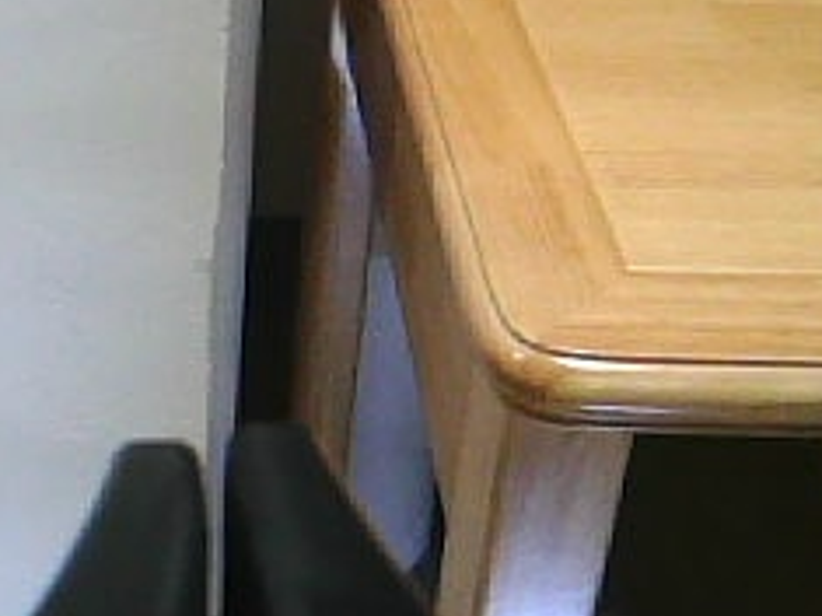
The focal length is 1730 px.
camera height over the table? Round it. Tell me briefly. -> It's 28 cm up.
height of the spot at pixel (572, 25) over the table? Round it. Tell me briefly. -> It's 0 cm up.
